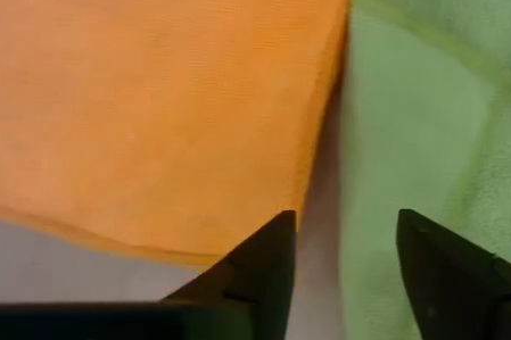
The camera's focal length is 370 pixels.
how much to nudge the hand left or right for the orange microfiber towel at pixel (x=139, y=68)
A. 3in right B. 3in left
B. 3in left
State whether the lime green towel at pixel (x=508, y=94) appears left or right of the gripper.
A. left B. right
B. right
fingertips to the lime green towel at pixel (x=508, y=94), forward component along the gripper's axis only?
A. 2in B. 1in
A. 2in
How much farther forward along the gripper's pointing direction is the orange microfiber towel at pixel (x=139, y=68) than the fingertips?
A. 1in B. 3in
B. 3in
